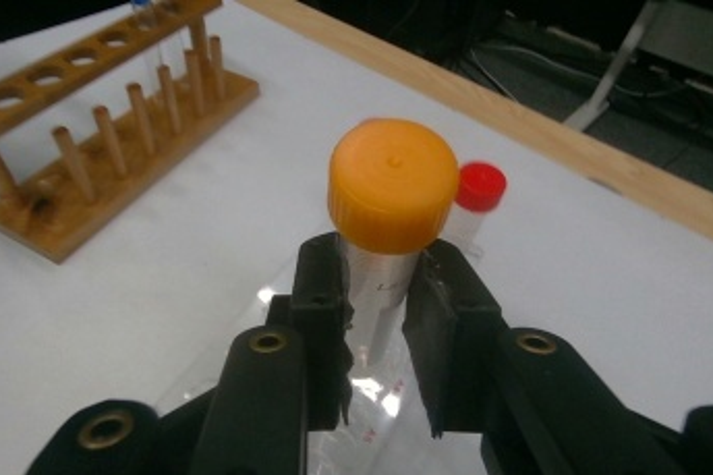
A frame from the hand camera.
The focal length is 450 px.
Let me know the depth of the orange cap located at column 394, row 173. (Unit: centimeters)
6.3 centimeters.
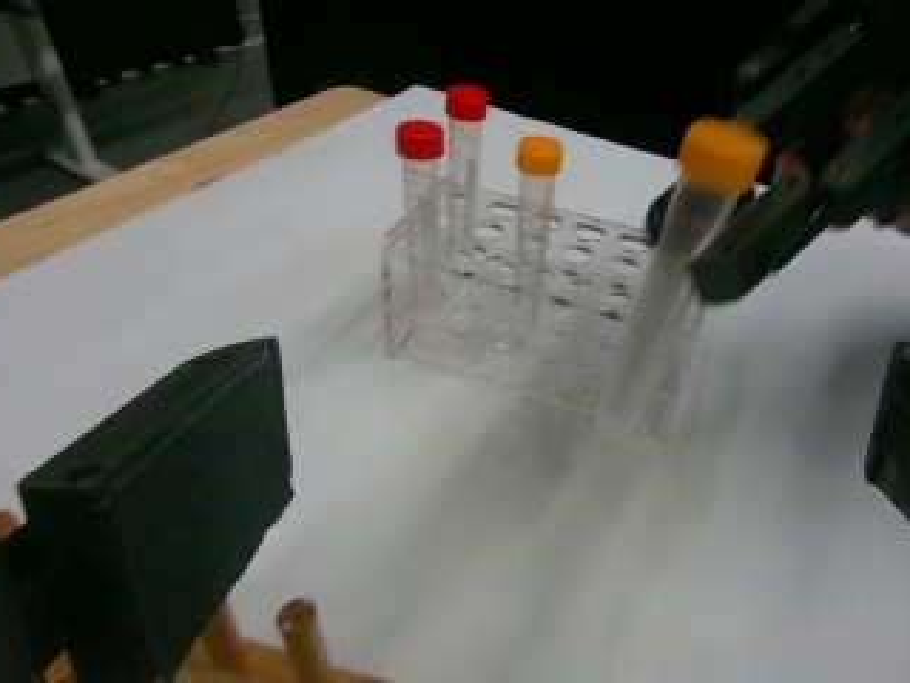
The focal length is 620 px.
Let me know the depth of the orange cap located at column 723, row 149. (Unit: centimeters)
15.3 centimeters.
